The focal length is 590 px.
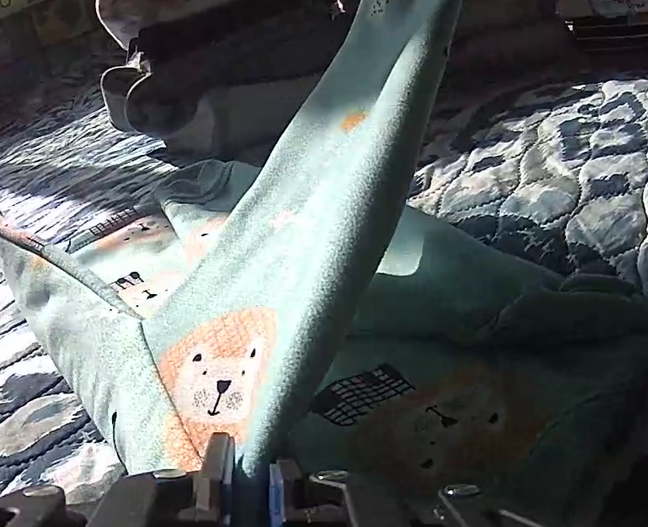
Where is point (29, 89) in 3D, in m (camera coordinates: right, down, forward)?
(-0.882, -0.553, 1.603)

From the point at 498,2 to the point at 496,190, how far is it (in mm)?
344

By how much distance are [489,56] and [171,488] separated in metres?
0.601

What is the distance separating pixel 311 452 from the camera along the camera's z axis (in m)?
0.194

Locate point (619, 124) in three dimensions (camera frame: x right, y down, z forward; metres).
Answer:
(0.226, -0.107, 0.401)

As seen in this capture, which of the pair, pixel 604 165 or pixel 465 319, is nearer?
pixel 465 319

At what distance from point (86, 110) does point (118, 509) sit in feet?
4.189

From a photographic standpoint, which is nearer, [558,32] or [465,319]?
[465,319]

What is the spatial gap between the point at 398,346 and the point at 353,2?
46.8 centimetres

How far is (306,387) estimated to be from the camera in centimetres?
14.6

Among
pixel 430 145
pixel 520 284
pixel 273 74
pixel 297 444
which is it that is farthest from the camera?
pixel 273 74

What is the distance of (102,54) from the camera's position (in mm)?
1703

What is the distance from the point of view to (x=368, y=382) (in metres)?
0.221

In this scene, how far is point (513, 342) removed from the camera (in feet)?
0.702

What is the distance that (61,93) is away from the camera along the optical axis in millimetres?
1559

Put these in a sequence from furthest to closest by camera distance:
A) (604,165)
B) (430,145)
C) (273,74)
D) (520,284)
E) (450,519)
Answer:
(273,74)
(430,145)
(604,165)
(520,284)
(450,519)

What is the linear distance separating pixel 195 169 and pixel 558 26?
420 millimetres

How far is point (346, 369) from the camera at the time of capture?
0.756 ft

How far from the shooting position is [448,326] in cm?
22.6

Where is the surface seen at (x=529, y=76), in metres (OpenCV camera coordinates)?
(0.206, -0.186, 0.545)

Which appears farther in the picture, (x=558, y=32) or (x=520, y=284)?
(x=558, y=32)

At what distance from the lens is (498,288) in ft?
0.735

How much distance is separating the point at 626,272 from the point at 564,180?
96 mm
